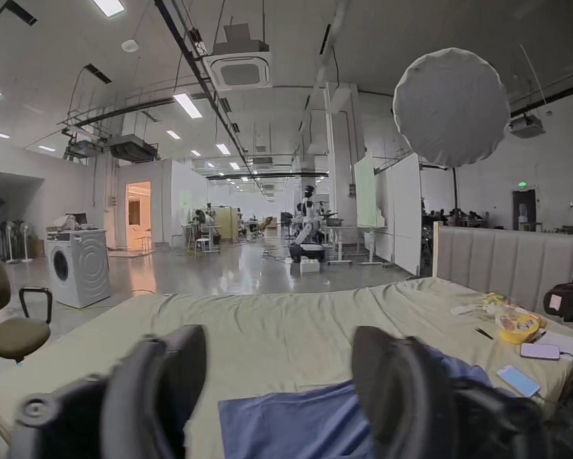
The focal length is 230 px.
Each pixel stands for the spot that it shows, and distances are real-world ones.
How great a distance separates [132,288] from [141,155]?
543.1 centimetres

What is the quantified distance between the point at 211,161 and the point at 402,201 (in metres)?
7.133

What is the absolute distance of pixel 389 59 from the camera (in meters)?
4.614

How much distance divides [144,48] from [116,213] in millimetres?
5417

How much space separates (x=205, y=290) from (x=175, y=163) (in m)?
5.689

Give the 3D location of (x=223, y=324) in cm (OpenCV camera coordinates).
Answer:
(-26.1, 39.4, 86.5)

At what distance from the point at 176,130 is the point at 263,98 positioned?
3.555m

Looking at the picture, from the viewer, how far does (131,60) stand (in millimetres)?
3909

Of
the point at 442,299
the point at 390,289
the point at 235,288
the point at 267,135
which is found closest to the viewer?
the point at 442,299

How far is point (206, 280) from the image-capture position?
11.540 feet

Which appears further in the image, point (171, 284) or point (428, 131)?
point (171, 284)

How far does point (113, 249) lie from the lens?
6077 millimetres

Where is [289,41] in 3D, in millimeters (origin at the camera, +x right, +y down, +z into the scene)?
(100, -4610, 4322)

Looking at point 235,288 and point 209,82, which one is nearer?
point 235,288

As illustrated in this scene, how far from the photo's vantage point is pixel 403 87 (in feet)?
3.636

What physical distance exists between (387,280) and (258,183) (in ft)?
20.569

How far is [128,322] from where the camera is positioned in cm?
78.6

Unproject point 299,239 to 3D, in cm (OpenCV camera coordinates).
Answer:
(25.8, 21.3, 465.0)

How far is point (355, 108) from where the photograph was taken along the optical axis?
6.358 metres

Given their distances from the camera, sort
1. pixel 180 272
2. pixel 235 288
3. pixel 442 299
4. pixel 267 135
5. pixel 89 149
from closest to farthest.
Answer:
pixel 442 299 < pixel 235 288 < pixel 180 272 < pixel 89 149 < pixel 267 135

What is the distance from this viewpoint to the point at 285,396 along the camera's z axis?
0.455 metres

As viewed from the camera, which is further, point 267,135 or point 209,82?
point 267,135

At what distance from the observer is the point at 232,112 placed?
7.657 metres
